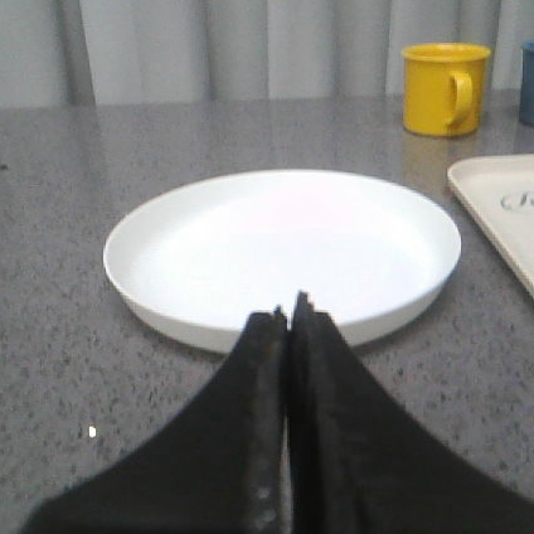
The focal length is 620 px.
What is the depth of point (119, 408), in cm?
23.8
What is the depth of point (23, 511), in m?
0.196
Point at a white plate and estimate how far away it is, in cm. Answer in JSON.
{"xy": [224, 248], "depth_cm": 36.3}
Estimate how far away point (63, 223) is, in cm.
40.8
